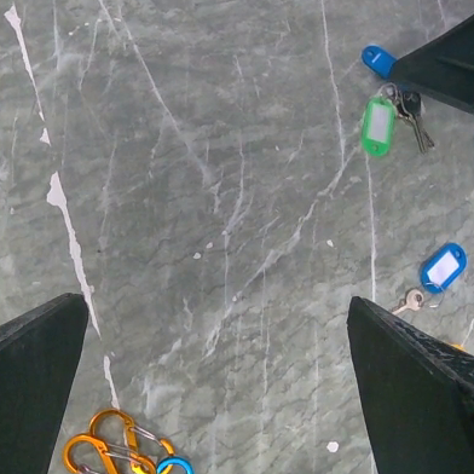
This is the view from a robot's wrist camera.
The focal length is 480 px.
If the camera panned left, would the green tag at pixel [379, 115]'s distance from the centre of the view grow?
Yes.

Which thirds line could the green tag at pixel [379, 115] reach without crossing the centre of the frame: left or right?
Right.

